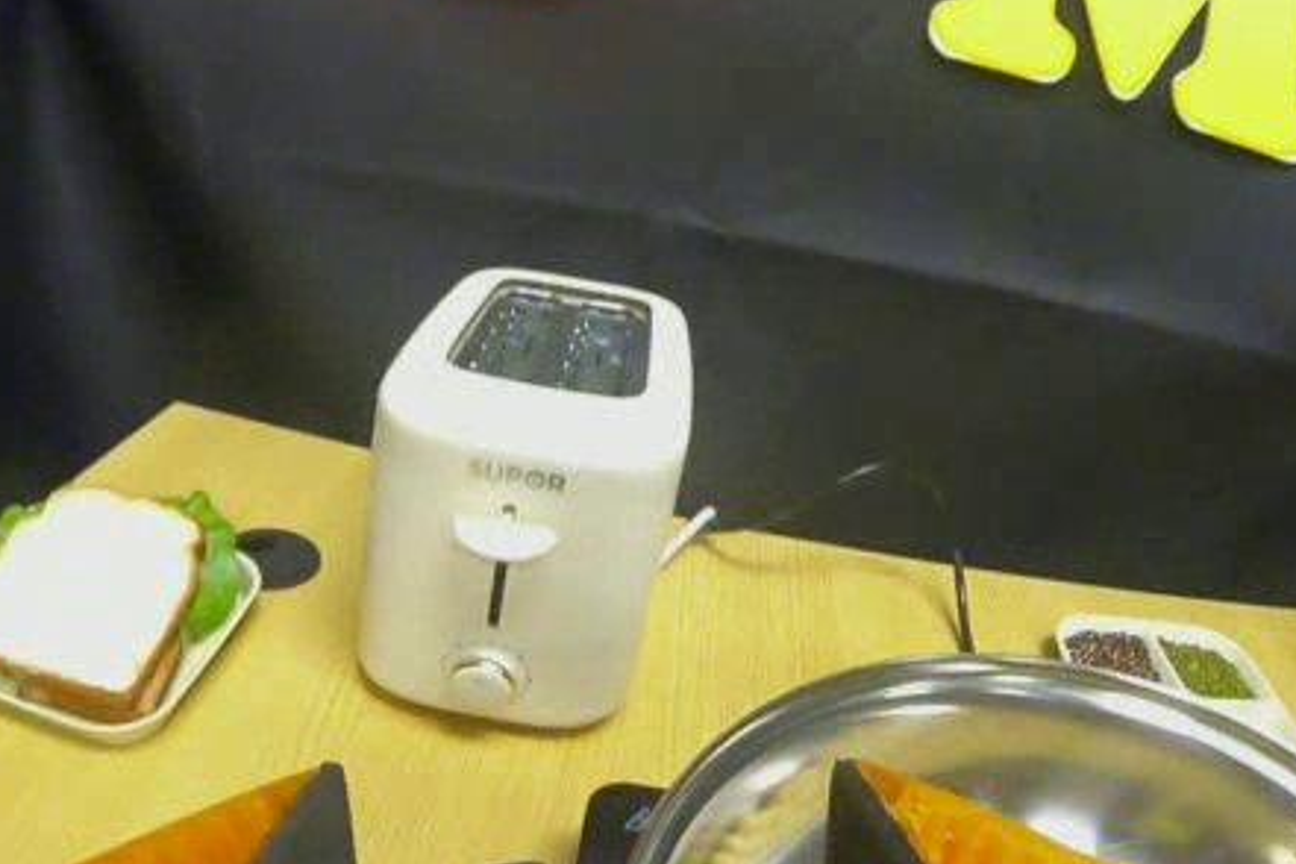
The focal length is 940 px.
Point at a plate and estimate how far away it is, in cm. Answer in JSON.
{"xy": [201, 648], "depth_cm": 35.5}
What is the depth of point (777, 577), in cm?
53.1
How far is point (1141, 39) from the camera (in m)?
0.576
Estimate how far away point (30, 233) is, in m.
0.572
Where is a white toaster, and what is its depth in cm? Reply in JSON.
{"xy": [542, 368], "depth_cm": 37.2}
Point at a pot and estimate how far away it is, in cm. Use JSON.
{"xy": [1062, 744], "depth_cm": 27.8}
